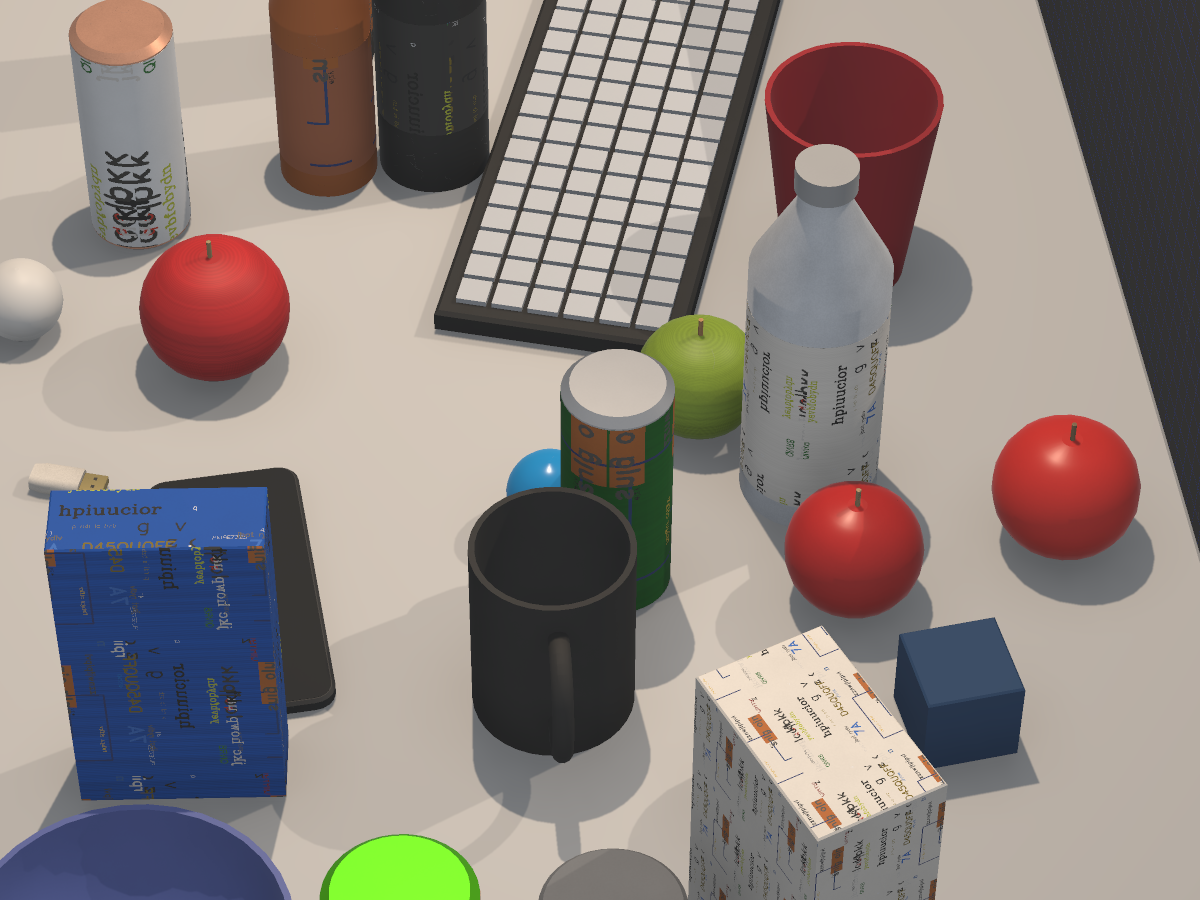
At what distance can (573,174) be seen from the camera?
1.980m

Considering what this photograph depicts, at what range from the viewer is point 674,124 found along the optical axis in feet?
6.593

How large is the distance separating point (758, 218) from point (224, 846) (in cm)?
52.9

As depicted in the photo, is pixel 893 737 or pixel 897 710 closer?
pixel 893 737

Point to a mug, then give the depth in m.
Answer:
(548, 651), 1.665 m

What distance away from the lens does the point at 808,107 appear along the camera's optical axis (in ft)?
6.311

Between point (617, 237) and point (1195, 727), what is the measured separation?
16.59 inches

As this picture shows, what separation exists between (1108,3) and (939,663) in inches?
27.03

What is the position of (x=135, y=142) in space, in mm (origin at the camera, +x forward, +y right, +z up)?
(1904, -240, 159)

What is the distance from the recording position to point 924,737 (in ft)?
5.563

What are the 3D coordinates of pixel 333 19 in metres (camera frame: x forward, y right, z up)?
(1.911, -0.138, 0.223)

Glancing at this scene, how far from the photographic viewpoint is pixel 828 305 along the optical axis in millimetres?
1716

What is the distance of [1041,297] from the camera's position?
1.939 m

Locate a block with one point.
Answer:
[959,692]

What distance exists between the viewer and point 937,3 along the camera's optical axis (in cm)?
211.2

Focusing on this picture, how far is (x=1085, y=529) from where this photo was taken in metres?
1.765

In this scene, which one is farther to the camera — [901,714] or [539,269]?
[539,269]

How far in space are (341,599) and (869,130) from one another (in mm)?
389

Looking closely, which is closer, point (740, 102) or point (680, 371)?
point (680, 371)
